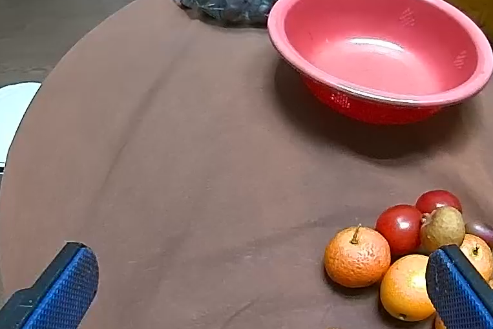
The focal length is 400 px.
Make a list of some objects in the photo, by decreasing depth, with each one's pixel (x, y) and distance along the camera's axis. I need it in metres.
- red tomato: [431, 200]; 0.239 m
- red tomato: [400, 225]; 0.223 m
- small brown potato: [446, 225]; 0.205 m

